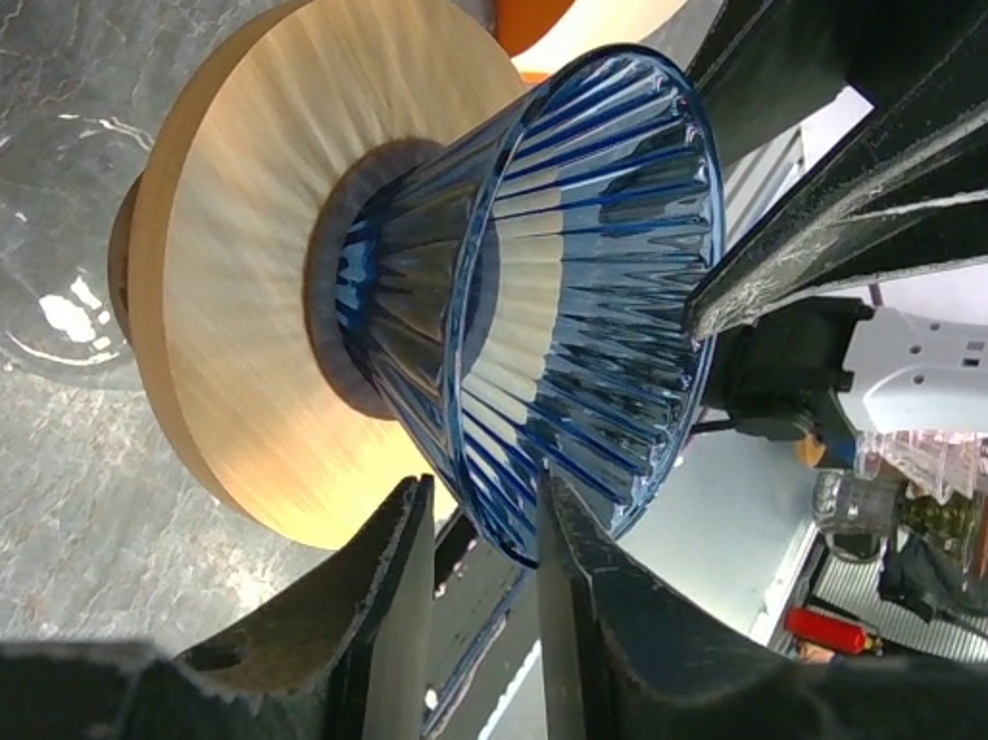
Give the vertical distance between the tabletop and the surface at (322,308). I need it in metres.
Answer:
Its height is 0.15 m.
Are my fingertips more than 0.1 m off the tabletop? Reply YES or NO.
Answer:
YES
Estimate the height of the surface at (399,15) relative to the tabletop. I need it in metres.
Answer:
It's 0.14 m up.
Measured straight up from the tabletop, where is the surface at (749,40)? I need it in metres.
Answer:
It's 0.20 m up.
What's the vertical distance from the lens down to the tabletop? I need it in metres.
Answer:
The camera is at 0.27 m.
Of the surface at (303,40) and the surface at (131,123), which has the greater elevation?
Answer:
It's the surface at (303,40).
